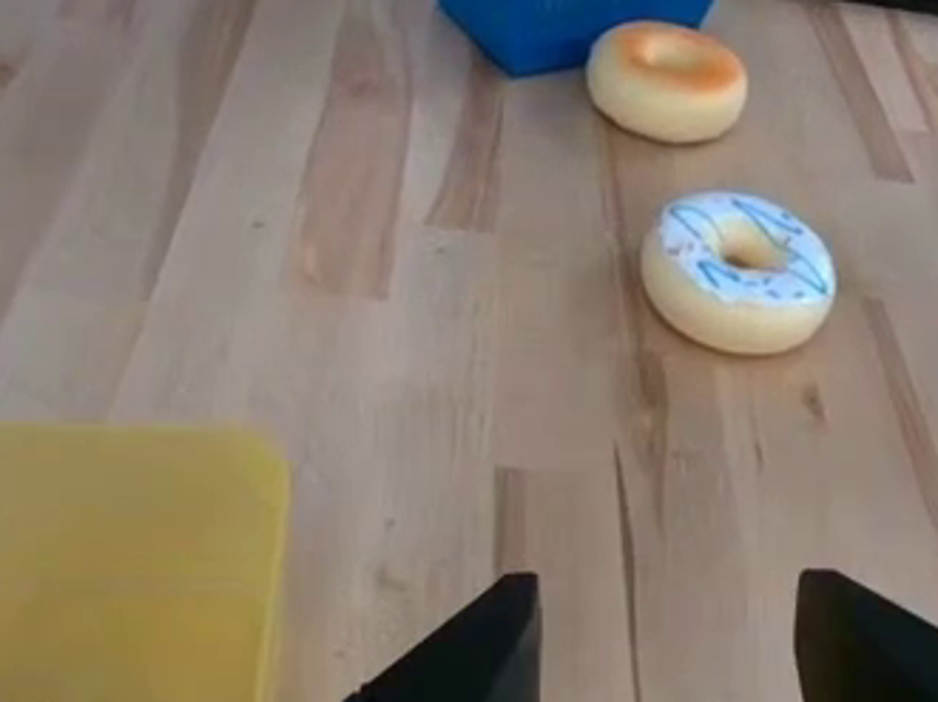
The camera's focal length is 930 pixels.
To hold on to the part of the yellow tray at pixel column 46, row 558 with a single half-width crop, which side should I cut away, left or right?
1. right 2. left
1. right
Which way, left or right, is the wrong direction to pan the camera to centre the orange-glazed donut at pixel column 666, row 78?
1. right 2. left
2. left
